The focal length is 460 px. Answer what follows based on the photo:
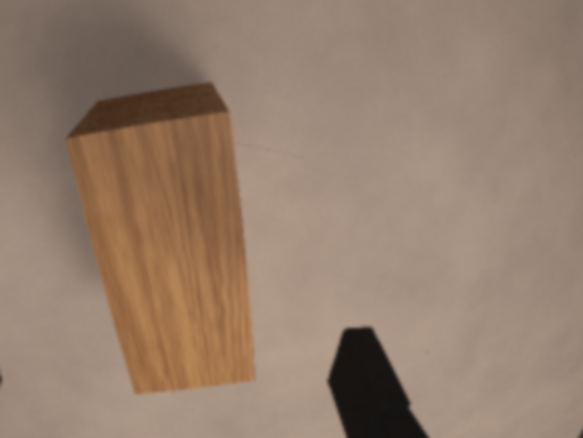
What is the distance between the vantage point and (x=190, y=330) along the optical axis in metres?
0.139

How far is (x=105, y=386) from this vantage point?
21.1 centimetres

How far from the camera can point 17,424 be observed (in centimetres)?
21.2

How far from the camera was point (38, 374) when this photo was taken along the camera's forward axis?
199 millimetres

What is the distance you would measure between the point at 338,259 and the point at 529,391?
21.5 centimetres

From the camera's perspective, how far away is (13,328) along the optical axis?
18.5cm

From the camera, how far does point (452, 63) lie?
0.595 ft

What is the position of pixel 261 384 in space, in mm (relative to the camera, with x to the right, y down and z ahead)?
(-13, 87, 231)

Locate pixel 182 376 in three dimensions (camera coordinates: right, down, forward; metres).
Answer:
(-0.035, 0.054, 0.146)

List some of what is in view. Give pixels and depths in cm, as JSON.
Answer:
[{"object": "block", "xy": [167, 234], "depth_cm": 12.3}]

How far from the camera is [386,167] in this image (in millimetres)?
194

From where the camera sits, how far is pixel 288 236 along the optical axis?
19.6 cm

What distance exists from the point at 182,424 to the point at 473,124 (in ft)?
0.699
